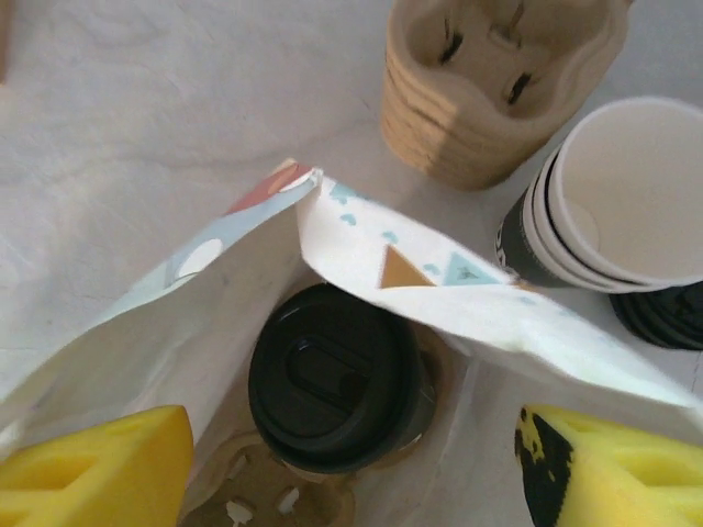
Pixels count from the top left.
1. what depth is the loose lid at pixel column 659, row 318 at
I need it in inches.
11 inches
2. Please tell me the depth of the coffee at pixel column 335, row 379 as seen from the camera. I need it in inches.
7 inches
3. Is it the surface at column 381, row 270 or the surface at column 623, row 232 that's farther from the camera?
the surface at column 623, row 232
